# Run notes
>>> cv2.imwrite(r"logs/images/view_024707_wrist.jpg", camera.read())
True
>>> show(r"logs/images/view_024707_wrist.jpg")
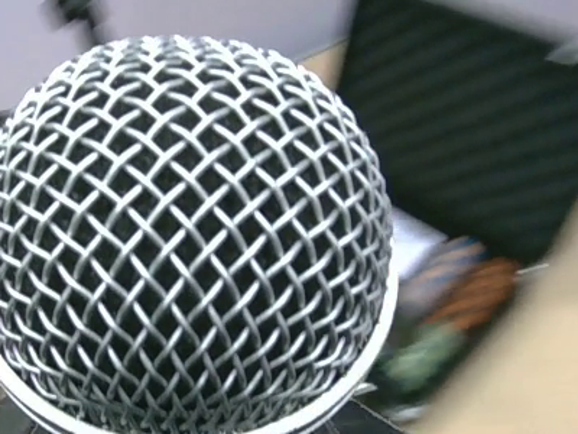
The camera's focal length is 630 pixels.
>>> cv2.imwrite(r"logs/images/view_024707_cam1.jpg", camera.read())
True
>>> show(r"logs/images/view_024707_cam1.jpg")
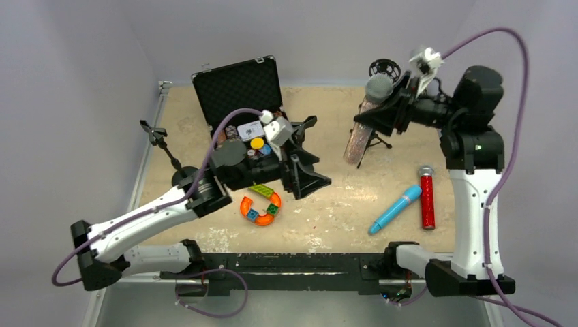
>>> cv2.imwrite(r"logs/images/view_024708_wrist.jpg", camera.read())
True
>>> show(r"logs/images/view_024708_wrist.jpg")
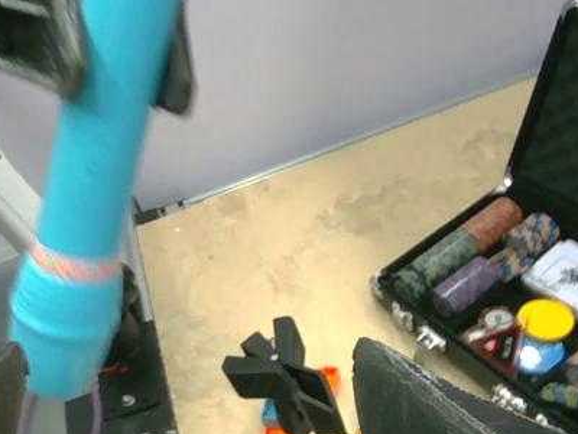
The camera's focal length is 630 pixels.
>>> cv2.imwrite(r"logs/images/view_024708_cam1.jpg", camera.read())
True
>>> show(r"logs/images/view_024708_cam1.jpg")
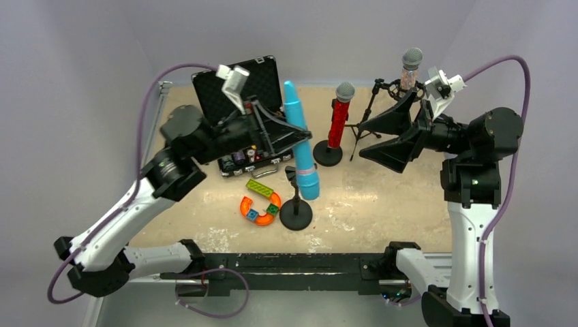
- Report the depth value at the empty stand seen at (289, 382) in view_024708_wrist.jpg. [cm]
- approx. 33.4 centimeters
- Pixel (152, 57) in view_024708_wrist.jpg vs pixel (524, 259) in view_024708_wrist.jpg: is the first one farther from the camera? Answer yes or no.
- no
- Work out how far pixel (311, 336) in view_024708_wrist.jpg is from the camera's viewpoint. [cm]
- approx. 73.0 centimeters
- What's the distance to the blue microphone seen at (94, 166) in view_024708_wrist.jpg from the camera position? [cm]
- approx. 21.6 centimeters
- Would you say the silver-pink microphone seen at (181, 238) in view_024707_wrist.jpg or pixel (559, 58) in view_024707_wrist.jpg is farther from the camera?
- pixel (559, 58) in view_024707_wrist.jpg
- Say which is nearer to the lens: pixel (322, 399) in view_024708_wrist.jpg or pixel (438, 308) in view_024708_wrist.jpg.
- pixel (322, 399) in view_024708_wrist.jpg
